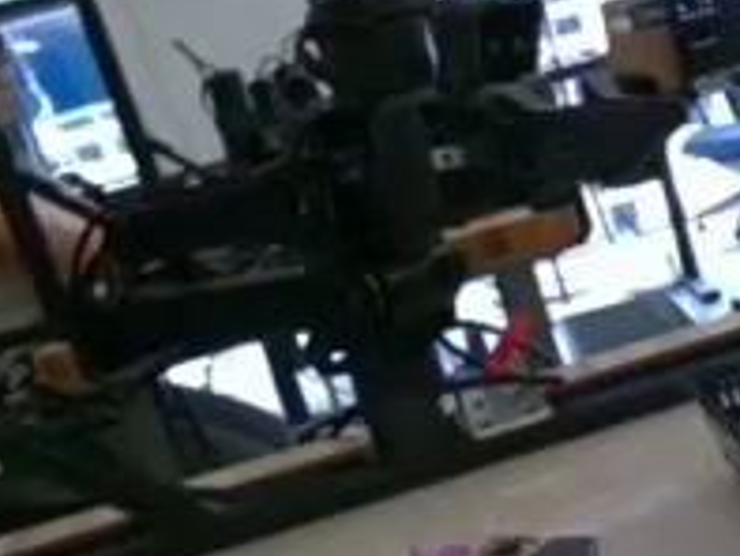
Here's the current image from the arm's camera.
Query: Estimate depth: the spot at pixel (x=403, y=456). Report lengths in millimetres. Number only.
Result: 761
Query: Please compute the straight-line distance between the spot at pixel (x=505, y=422) and the spot at pixel (x=178, y=24). Report lengths in millimetres. Number only.
Result: 2711
Query: Which is closer to the camera if you compare the spot at pixel (x=306, y=539) and the spot at pixel (x=178, y=24)?
Result: spot at pixel (x=306, y=539)
Query: Where along the depth axis is the spot at pixel (x=644, y=535), counting from the camera? Report lengths in millimetres. Number only.
Result: 581
Query: From this vantage point, how far off is the spot at pixel (x=215, y=24)? Report lengths in millimetres. Number only.
Result: 3326
Query: distance from camera to the spot at pixel (x=505, y=422)? Report lengths in millimetres. Number only.
Result: 774
Query: Guess how far the spot at pixel (x=140, y=1) is from the lens. Report lengths in millimetres. Number only.
Result: 3349
